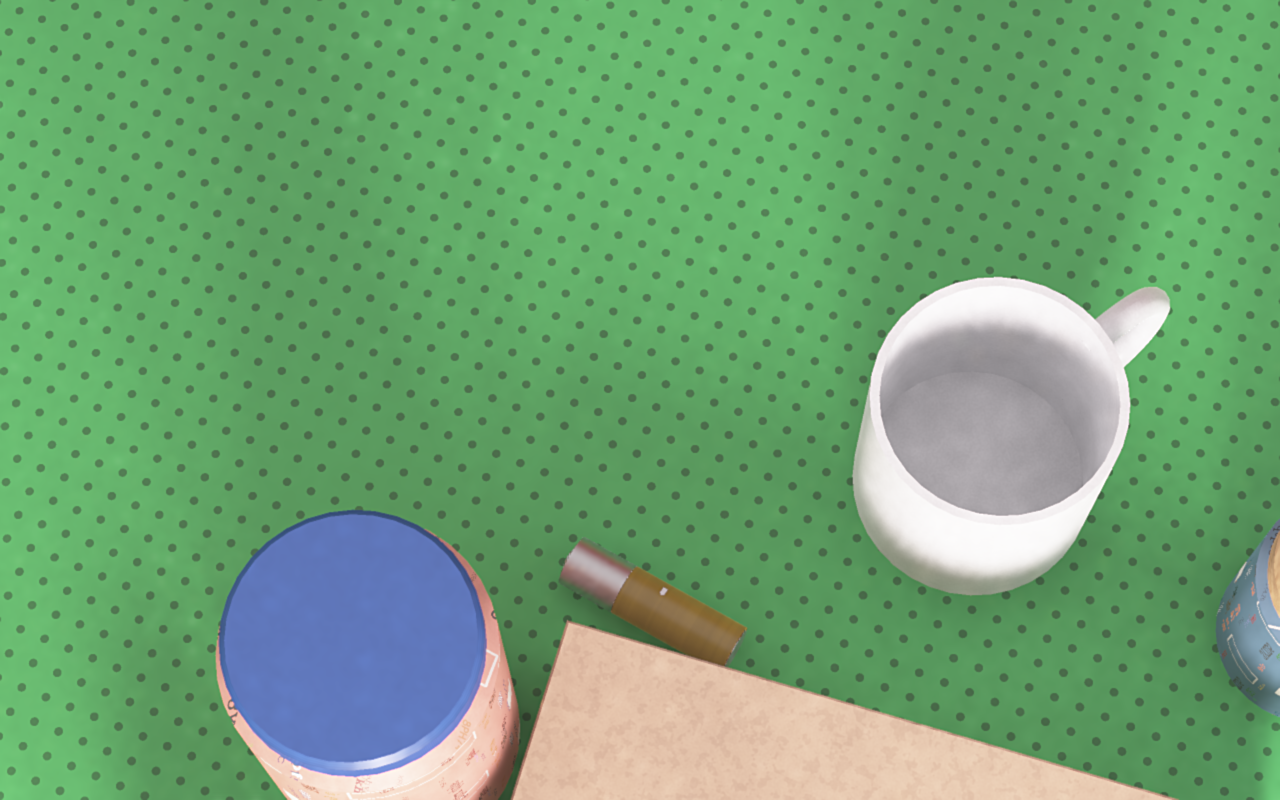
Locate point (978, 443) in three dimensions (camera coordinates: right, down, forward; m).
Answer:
(0.119, 0.015, 1.043)

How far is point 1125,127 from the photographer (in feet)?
3.55

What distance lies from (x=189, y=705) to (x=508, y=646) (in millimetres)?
111

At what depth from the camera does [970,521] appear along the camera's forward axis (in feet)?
3.09

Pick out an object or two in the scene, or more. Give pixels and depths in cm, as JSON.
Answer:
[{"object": "mug", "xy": [994, 429], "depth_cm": 104.4}]

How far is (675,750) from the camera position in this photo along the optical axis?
3.110ft

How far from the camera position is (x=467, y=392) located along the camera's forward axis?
1055 millimetres

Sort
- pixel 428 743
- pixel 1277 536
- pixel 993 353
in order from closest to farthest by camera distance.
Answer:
pixel 428 743
pixel 1277 536
pixel 993 353

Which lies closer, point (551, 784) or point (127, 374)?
point (551, 784)

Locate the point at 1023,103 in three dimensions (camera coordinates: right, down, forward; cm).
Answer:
(14.0, -10.8, 108.5)

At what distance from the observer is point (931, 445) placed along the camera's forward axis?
104.3cm

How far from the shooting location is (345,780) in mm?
879

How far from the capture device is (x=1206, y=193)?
42.29 inches

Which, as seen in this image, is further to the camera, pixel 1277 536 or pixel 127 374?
pixel 127 374

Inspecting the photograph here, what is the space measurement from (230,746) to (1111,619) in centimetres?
30.6

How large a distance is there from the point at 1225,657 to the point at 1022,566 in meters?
0.08

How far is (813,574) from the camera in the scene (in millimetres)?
1034

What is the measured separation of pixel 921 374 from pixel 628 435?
105 millimetres
